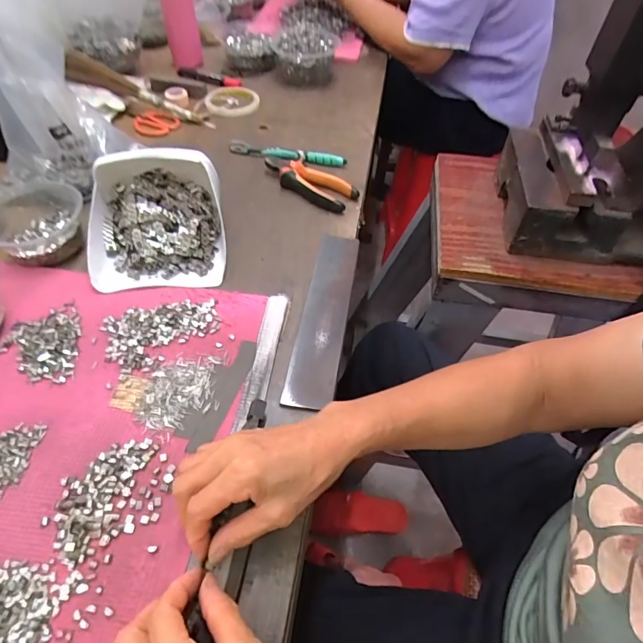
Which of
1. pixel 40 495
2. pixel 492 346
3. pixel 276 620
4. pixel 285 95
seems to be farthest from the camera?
pixel 492 346

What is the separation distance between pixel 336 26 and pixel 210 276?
88.1 centimetres

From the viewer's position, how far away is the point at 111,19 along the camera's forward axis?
81.4cm

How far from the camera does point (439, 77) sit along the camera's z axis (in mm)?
1042

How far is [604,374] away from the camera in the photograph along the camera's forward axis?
12.89 inches

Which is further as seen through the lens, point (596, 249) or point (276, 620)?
point (596, 249)

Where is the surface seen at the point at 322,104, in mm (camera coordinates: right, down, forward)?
(2, -385, 778)

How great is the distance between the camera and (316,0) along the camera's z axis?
1.054 metres

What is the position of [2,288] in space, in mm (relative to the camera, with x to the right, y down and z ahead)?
(-343, -35, 471)

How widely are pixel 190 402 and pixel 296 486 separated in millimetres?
152

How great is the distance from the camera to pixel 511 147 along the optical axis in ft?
2.205

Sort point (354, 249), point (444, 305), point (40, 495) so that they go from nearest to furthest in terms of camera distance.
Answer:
point (40, 495) → point (354, 249) → point (444, 305)

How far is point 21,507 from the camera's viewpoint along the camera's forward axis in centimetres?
34.4

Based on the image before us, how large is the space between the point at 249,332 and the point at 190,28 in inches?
28.72

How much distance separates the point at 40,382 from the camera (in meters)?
0.413

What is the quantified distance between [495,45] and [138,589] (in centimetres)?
118.2

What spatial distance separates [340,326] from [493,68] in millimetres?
892

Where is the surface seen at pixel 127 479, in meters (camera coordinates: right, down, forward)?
(-0.159, 0.129, 0.358)

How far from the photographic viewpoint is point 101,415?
397 millimetres

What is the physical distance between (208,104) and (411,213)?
0.740 meters

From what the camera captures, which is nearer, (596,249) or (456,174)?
(596,249)

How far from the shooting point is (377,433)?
0.335 meters

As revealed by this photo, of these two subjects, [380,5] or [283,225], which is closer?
[283,225]
